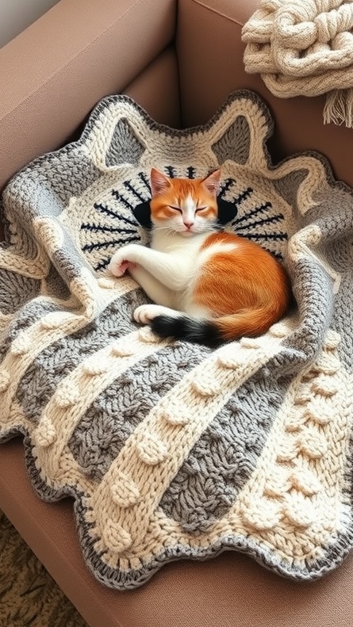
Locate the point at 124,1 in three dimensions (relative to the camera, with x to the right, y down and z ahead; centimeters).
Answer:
(-9, -57, 112)

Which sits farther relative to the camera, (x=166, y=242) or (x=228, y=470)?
(x=166, y=242)

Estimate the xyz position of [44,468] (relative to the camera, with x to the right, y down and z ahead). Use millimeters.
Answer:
(-186, 217, 903)

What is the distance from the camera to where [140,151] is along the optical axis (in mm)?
1218

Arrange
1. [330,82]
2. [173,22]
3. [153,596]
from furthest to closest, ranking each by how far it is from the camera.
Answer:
1. [173,22]
2. [330,82]
3. [153,596]

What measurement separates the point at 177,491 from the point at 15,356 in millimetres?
315

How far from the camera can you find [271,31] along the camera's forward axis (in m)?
1.03

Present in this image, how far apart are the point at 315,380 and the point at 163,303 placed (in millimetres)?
284

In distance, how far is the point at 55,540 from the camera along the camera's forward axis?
88 centimetres

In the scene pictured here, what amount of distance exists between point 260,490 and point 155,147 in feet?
2.27

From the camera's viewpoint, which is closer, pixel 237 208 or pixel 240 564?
pixel 240 564

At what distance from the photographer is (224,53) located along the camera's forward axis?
1149mm

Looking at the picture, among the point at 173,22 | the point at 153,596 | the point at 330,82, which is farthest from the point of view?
the point at 173,22

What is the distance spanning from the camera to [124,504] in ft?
2.70

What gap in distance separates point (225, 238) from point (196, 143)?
0.87 feet

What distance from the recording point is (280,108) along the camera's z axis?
1.13 metres

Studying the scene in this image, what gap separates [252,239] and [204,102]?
331 mm

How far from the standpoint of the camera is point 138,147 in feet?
3.98

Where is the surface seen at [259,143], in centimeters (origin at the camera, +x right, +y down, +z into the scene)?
(15, -31, 115)

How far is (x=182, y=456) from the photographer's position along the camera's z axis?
84 cm

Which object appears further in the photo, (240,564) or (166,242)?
(166,242)

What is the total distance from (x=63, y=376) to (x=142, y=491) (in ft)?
0.68

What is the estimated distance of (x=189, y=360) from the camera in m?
0.93
